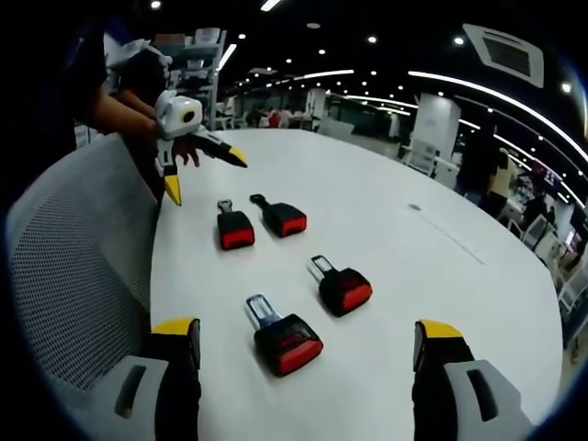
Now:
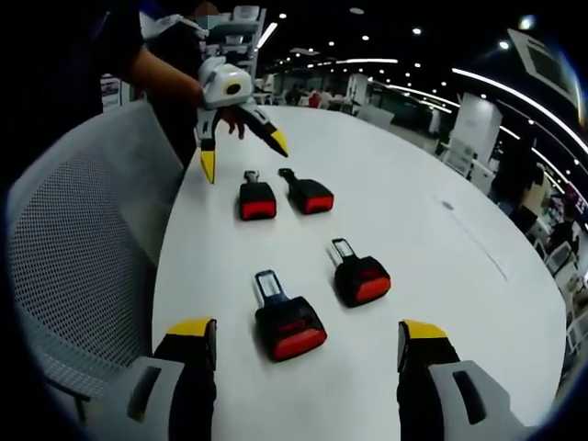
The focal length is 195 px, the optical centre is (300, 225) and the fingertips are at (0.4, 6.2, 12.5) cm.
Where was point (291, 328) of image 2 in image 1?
[289, 343]
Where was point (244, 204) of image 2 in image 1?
[224, 234]
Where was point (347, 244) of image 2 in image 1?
[326, 260]
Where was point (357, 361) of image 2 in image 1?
[356, 364]
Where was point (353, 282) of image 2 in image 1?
[337, 293]
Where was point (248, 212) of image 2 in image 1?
[228, 242]
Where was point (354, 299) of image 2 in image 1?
[340, 308]
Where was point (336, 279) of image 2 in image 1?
[321, 294]
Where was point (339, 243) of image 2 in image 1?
[318, 259]
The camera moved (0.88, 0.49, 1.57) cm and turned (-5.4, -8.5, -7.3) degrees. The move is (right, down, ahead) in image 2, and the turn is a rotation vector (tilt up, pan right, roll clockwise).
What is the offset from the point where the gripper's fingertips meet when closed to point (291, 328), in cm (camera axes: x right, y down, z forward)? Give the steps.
In image 1: (289, 343)
Lens distortion: too large to triangulate
Depth ≈ 14.2 cm
Right of the camera ≈ -0.7 cm
Down from the camera ≈ 8.3 cm
From the fingertips = (right, down, depth) - fingertips = (-0.7, 8.3, 14.2) - (0.4, 6.2, 12.5) = (-1.1, 2.1, 1.7) cm
Is that point where the fingertips would close? no
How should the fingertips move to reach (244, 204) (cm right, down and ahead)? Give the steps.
In image 1: (224, 234)
Lens distortion: too large to triangulate
Depth ≈ 25.3 cm
Right of the camera ≈ -7.4 cm
Down from the camera ≈ -2.9 cm
From the fingertips = (right, down, depth) - fingertips = (-7.4, -2.9, 25.3) - (0.4, 6.2, 12.5) = (-7.8, -9.1, 12.8) cm
Is that point where the fingertips would close? no
